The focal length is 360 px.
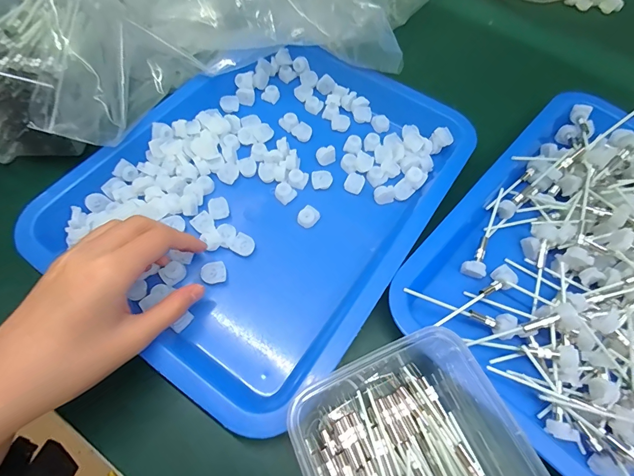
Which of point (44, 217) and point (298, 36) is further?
point (298, 36)

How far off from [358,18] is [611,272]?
0.289 metres

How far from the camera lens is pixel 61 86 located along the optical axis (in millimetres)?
280

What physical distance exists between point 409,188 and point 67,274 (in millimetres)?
267

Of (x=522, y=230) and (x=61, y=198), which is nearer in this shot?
(x=61, y=198)

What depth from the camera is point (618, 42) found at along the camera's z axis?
0.490 meters

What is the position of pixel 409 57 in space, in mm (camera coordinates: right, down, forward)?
(130, -253, 507)

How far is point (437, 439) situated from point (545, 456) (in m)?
0.077

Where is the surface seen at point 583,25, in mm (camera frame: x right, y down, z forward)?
(365, -290, 493)

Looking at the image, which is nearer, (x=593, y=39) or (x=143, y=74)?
(x=143, y=74)

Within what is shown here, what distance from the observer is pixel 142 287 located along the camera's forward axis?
0.902 ft

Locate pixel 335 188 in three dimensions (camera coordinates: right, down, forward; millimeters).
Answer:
(17, -46, 335)

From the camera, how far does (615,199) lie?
0.304 m

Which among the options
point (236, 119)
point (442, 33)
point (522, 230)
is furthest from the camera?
point (442, 33)

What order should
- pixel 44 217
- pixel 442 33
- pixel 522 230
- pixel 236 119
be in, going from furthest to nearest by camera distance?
pixel 442 33
pixel 236 119
pixel 522 230
pixel 44 217

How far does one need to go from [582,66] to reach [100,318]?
2.038ft

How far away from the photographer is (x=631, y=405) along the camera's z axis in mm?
234

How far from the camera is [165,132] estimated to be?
1.084 feet

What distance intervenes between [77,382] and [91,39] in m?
0.283

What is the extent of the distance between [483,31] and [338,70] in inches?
9.30

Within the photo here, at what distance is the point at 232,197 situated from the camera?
32.6 cm

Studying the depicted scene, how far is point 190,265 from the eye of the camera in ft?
0.971

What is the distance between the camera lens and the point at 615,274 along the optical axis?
28.0 cm
